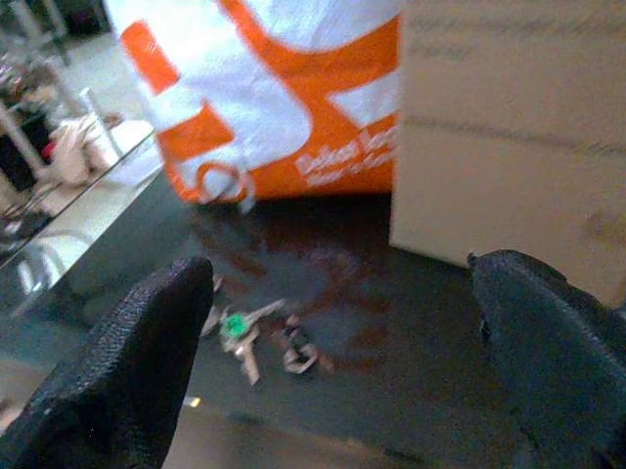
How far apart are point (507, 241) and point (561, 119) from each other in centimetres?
9.2

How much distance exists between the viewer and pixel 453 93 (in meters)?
0.230

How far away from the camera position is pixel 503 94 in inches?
8.53

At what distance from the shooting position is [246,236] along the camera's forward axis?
37.5 cm

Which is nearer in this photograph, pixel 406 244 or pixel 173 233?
pixel 406 244

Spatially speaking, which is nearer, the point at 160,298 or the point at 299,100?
the point at 160,298

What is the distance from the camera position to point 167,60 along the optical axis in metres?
0.326

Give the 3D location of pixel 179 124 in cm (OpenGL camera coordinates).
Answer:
(-12.2, 9.7, -36.0)

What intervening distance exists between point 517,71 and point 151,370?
22.2 cm

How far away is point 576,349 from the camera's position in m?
0.065

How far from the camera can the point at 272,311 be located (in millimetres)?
304

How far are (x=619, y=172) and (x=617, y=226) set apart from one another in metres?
0.035

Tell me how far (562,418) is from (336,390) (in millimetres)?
200

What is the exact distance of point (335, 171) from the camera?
346mm

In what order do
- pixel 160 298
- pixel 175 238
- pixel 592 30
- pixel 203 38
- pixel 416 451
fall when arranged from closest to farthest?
pixel 160 298 → pixel 592 30 → pixel 416 451 → pixel 203 38 → pixel 175 238

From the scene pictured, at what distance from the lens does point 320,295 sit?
1.017 feet

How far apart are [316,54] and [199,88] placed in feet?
0.350

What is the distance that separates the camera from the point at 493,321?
0.090 meters

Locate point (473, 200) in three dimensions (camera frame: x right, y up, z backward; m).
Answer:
(0.109, 0.020, -0.266)

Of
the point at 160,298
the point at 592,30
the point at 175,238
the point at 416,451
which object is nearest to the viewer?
the point at 160,298

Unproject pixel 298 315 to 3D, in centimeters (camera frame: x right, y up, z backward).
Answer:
(-1.0, -6.3, -29.8)

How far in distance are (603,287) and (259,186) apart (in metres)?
0.279

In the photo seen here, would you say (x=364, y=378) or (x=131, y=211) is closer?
(x=364, y=378)
